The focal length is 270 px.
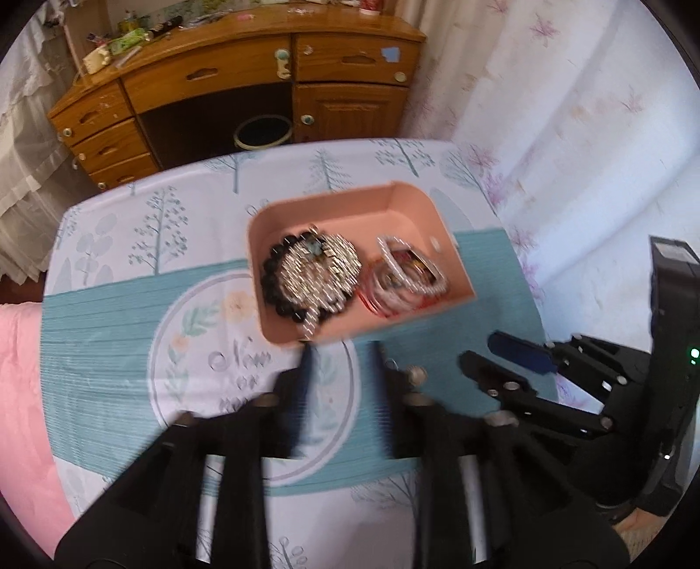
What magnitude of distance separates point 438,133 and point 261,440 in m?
0.774

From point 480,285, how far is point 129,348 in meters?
0.383

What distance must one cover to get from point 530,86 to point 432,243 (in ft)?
1.227

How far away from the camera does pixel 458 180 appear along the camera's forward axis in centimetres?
33.2

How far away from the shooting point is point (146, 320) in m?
0.221

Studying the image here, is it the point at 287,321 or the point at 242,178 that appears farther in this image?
the point at 242,178

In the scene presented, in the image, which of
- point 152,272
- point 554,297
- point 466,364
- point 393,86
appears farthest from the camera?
point 393,86

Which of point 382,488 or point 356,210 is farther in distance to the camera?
point 356,210

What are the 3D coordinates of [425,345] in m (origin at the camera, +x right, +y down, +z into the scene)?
(0.078, 0.065, 0.240)

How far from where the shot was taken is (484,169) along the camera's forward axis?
1.796 feet

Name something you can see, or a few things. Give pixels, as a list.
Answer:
- box (357, 319)

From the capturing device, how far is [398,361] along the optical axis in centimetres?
23.2

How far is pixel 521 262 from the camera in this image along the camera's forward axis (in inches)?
19.02

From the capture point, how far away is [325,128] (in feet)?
2.484

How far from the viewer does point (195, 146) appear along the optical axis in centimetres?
96.6

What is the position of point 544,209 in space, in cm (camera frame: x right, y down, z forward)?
(35.1, -11.5, 36.5)

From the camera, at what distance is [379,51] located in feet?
1.714

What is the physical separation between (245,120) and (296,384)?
3.933 feet
